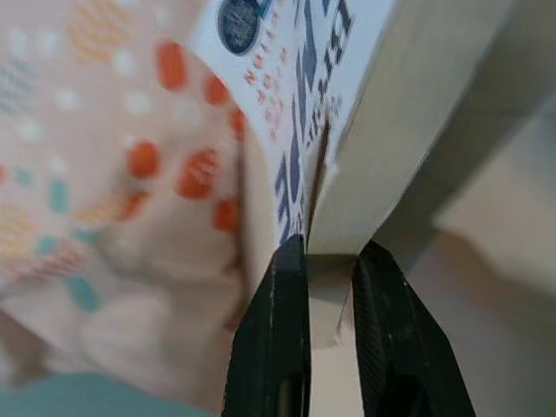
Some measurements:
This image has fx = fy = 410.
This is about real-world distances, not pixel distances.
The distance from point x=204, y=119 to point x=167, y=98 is 3.2 cm.
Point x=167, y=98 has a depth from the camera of 30.5 cm.
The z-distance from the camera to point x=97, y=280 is 31.1 cm.
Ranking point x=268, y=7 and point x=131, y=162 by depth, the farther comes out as point x=131, y=162.
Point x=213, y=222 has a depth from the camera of 30.7 cm.
